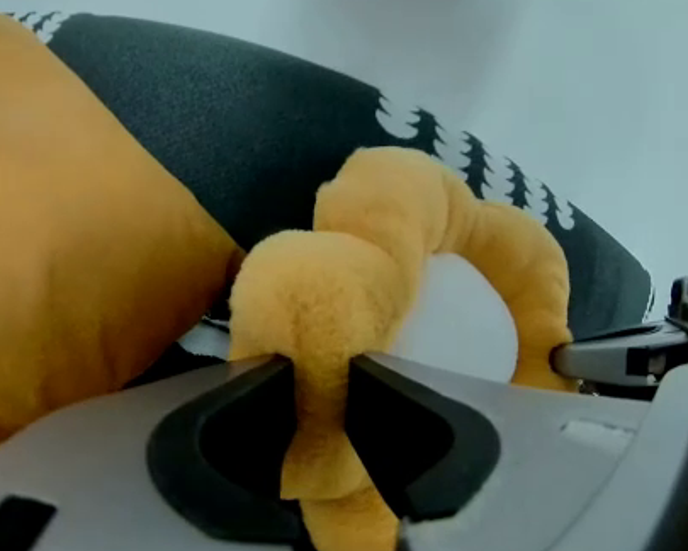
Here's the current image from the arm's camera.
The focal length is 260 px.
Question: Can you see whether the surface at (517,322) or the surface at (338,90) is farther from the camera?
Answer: The surface at (338,90).

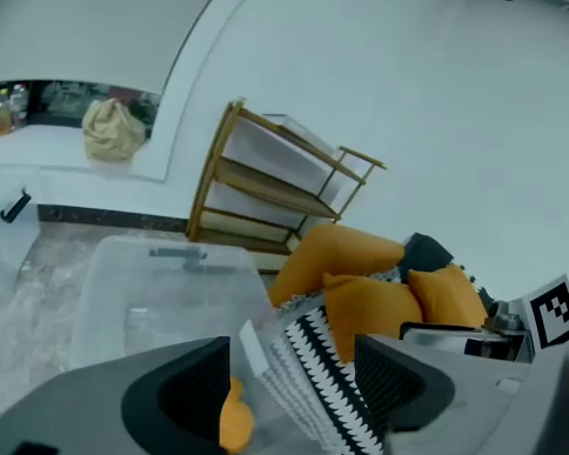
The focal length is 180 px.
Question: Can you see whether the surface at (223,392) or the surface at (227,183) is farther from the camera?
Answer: The surface at (227,183).

